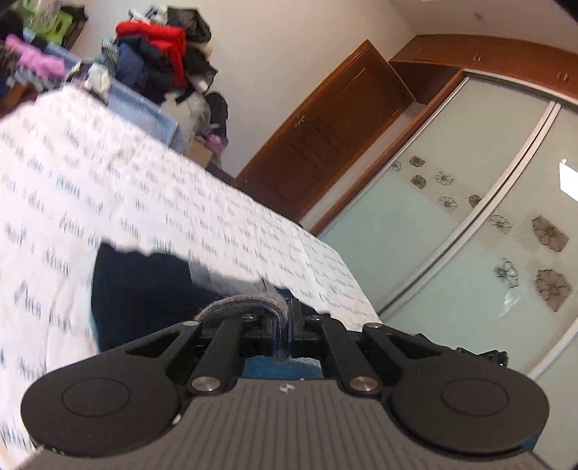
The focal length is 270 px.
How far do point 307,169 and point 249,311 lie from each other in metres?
2.774

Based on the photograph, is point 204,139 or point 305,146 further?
point 305,146

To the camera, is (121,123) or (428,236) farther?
(428,236)

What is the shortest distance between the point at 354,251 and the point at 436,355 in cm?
155.5

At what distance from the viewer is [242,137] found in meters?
2.426

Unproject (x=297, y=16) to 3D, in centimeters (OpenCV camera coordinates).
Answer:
(11.2, -209.0, 182.8)

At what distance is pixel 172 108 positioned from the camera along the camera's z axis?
1.636 m

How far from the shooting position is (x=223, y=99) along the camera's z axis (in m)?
2.086

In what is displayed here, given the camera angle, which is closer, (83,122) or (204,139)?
(83,122)

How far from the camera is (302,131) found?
2.502 metres

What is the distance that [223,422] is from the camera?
0.048 meters

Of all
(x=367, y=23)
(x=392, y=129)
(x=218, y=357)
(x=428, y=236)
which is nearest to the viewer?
(x=218, y=357)

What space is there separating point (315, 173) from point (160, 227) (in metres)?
2.553

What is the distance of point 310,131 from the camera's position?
8.282 ft

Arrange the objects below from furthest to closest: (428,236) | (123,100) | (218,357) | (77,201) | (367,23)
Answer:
(367,23), (428,236), (123,100), (77,201), (218,357)

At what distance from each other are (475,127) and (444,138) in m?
0.223

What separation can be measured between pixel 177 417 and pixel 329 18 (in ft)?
9.491

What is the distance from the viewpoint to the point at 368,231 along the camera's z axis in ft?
5.125

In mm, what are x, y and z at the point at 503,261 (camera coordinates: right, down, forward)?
(913, 79, 855)

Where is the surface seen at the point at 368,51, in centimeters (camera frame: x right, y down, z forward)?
(84.2, -192.9, 212.6)

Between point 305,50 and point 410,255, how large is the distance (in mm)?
2081

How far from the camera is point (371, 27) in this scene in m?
1.999

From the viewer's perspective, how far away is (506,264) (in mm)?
838
